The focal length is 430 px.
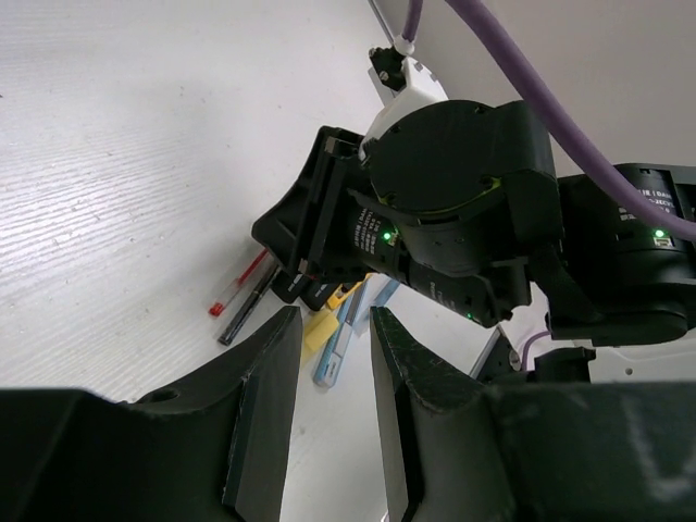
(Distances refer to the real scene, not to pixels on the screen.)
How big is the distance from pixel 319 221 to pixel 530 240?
0.129 m

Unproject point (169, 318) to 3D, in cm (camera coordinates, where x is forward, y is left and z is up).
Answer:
(29.5, 12.7, -3.5)

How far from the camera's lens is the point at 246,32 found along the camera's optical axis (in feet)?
1.401

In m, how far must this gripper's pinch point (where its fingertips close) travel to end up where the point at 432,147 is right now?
0.075

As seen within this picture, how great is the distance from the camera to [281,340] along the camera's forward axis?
111mm

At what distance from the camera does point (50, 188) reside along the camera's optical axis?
0.877 feet

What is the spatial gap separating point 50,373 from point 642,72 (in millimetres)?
693

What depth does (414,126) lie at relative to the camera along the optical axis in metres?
0.174

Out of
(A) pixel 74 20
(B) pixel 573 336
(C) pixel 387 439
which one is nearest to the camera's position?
(C) pixel 387 439

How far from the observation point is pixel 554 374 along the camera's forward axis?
0.445 m

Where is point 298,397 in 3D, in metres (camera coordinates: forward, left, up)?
(0.349, 0.043, -0.107)

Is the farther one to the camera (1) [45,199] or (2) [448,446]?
(1) [45,199]

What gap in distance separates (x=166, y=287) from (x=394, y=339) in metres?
0.239

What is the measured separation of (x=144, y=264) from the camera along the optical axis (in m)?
0.294

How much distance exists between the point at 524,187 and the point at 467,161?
0.023 meters

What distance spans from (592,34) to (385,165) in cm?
54.9

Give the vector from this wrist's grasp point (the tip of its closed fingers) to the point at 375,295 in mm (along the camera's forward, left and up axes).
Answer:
(297, -32, -13)

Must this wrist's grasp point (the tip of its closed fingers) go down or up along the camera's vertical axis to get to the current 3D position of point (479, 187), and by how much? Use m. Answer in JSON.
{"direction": "up", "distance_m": 0.045}

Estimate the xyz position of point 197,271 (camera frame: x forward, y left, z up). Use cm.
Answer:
(31.9, 11.6, -0.3)

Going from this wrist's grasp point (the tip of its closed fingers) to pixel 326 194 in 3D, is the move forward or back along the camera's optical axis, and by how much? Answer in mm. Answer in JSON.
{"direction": "forward", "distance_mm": 113}

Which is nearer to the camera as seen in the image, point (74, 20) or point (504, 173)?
point (504, 173)

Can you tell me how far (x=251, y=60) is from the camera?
421 mm

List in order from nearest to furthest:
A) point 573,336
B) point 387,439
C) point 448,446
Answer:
1. point 448,446
2. point 387,439
3. point 573,336

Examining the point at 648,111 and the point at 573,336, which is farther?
the point at 648,111

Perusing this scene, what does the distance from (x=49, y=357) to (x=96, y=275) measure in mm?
56

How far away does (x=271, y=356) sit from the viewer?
9.8cm

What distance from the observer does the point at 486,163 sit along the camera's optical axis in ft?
0.506
